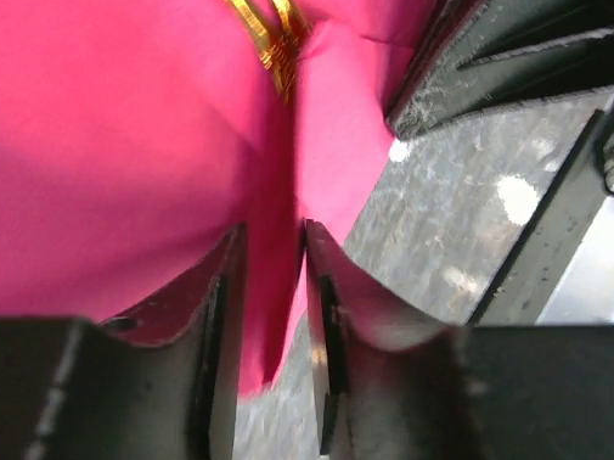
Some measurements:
> Check: the pink sheet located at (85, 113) lies to the left of the end effector?
Yes
